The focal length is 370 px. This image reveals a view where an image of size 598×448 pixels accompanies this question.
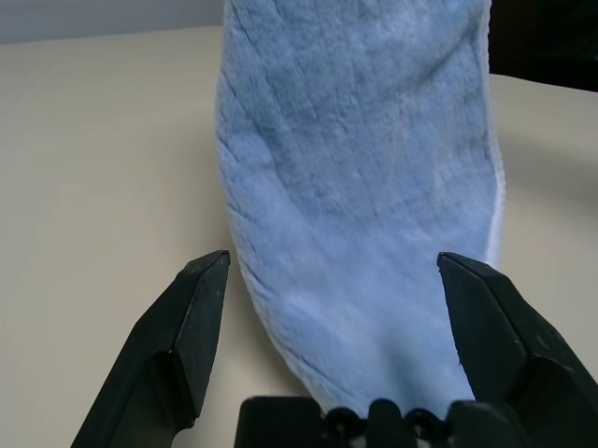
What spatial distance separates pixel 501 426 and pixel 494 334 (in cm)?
2.9

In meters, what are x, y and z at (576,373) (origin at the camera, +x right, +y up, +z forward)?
(0.051, -0.027, 0.067)

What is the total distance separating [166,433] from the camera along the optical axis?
79 millimetres

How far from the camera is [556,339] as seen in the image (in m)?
0.074

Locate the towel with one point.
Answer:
(360,187)

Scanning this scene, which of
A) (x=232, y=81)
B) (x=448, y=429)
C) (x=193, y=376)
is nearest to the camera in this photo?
(x=448, y=429)

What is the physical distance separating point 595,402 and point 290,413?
5.2 cm

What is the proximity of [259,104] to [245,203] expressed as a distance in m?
0.037

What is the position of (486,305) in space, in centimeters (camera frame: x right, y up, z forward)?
(4.5, -1.9, 8.8)

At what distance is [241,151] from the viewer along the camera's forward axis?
0.133 meters

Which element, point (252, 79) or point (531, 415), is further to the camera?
point (252, 79)

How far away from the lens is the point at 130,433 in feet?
0.205

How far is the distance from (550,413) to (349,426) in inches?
1.70

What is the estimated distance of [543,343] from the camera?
73 millimetres

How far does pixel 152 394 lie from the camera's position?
0.073m

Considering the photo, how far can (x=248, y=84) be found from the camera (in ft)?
0.427

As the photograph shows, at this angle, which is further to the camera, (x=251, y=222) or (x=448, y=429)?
(x=251, y=222)

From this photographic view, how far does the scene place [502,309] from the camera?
8.3 cm
